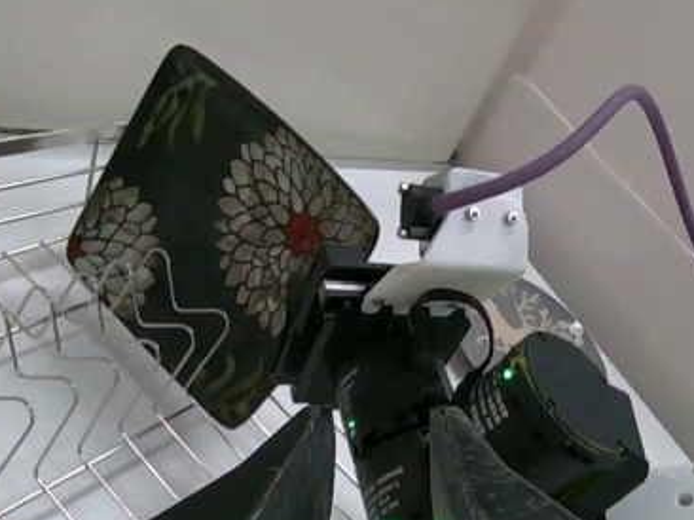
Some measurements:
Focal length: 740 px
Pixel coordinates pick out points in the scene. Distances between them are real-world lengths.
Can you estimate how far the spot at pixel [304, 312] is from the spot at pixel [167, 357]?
18.6 cm
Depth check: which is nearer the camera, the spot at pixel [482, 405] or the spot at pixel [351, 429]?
The spot at pixel [482, 405]
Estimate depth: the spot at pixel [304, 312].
37.2 cm
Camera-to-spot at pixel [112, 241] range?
53.7 cm
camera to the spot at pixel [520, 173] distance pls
31.5 cm
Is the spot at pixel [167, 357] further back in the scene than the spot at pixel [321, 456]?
Yes
